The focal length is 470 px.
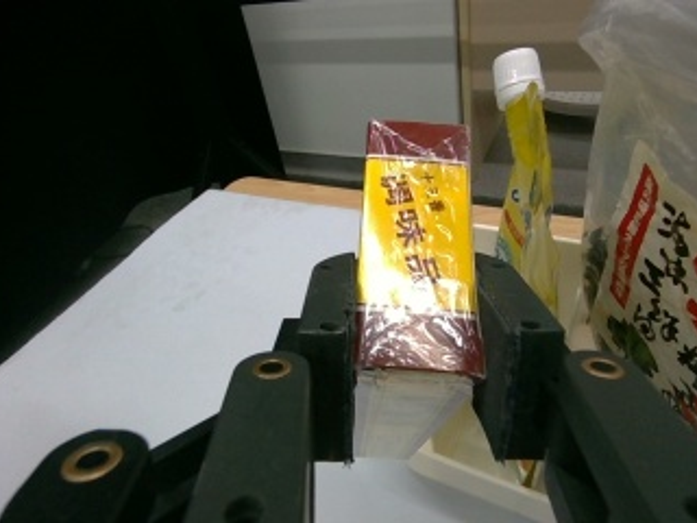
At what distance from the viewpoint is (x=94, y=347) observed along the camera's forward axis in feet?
1.409

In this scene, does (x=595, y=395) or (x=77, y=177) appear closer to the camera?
(x=595, y=395)

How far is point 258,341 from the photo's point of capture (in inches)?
15.66

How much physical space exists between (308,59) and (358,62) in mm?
174

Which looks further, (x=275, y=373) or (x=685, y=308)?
(x=685, y=308)

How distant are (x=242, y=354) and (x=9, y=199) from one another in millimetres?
1174

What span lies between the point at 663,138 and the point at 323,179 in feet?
5.309

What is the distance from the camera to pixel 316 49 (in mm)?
1472

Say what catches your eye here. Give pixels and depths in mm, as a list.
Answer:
- white cap [519,73]: 196 mm

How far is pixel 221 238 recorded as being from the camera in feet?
1.714

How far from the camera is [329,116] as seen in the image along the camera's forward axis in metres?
1.610

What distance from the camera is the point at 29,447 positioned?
0.360 metres

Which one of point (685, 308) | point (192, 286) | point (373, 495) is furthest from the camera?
point (192, 286)

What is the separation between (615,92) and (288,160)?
5.593 feet

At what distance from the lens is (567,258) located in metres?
0.290

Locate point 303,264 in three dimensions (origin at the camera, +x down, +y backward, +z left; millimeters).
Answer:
(3, -462, 43)

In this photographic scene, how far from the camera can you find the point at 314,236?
0.493 metres

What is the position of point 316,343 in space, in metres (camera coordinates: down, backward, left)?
(0.013, -0.075, 0.005)
